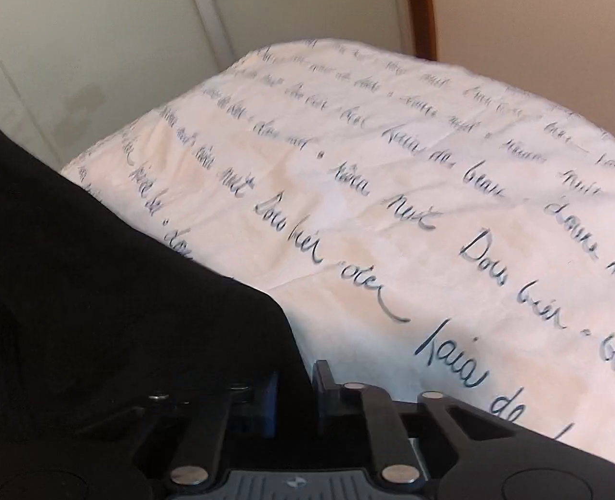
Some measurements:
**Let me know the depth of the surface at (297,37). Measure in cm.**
88.9

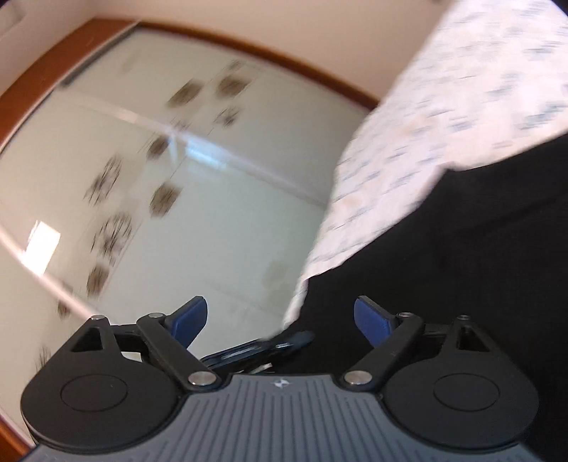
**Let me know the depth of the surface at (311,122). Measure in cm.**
120.2

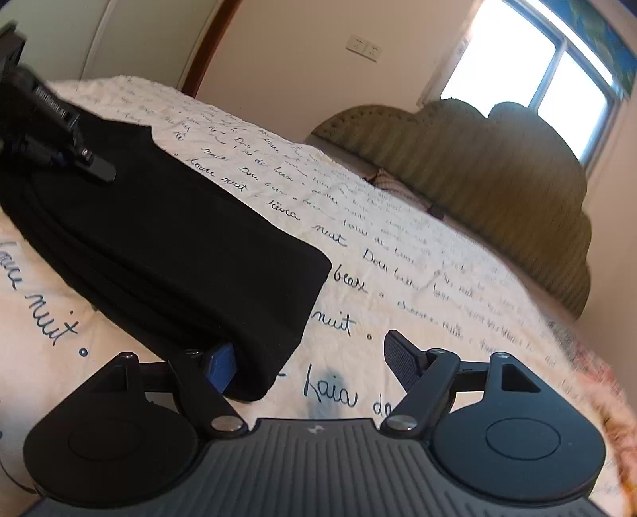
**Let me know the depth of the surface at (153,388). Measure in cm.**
7.6

